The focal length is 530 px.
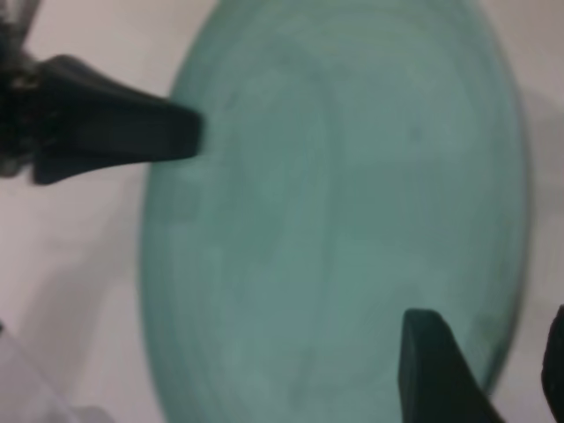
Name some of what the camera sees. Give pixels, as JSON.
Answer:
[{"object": "plate", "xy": [352, 203]}]

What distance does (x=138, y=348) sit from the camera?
406 mm

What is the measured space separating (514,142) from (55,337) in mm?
410

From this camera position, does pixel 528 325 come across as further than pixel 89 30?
No

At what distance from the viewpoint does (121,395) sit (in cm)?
40.9

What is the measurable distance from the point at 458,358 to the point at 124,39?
0.481 meters

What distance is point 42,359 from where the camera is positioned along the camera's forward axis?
48.7 centimetres

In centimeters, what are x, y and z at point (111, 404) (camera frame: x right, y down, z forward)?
(-12.7, 14.4, 41.5)

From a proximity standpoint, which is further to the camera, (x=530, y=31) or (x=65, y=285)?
(x=65, y=285)

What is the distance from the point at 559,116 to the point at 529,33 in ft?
0.161

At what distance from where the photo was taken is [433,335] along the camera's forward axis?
0.110 m

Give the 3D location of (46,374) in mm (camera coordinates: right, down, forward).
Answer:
(-204, 141, 478)

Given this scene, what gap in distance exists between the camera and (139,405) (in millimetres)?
393

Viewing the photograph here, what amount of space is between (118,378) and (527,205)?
1.039 feet

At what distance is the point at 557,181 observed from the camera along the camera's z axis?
0.813 ft

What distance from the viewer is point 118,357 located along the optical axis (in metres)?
0.421

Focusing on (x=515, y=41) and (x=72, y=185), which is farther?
(x=72, y=185)

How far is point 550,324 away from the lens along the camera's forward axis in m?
0.237
